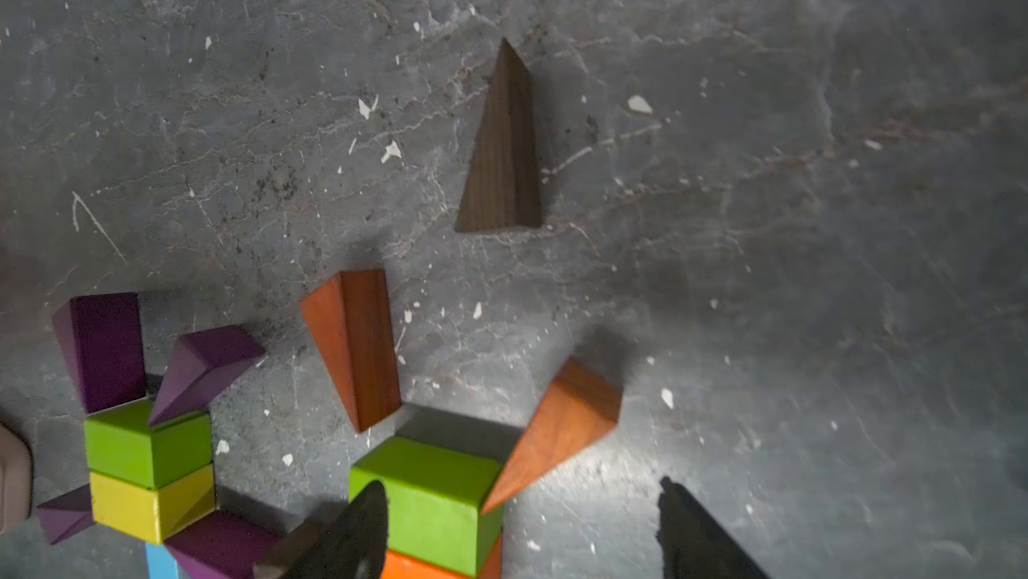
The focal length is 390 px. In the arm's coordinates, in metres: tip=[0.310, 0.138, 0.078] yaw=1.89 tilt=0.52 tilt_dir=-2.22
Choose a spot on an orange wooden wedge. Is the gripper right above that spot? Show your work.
Orange wooden wedge: pixel (558, 429)
Where the gripper would land: (567, 431)
Gap right in the image ≈ -0.003 m
Gap up in the image ≈ 0.000 m
Image right, in the arm's axes = (cos(yaw), sin(yaw)) = (cos(1.89), sin(1.89)) = (-0.314, 0.949)
Image up, in the arm's axes = (-sin(yaw), cos(yaw)) = (-0.949, -0.314)
Move = gap right × image right + gap up × image up = -0.003 × (-0.314, 0.949) + 0.000 × (-0.949, -0.314) = (0.001, -0.003) m
New position = tip + move = (0.310, 0.138) + (0.001, -0.003) = (0.311, 0.135) m
Length of the move = √(0.001² + (-0.003)²) = 0.003 m
Lined up (within 0.02 m)? 0.003 < 0.02, so yes
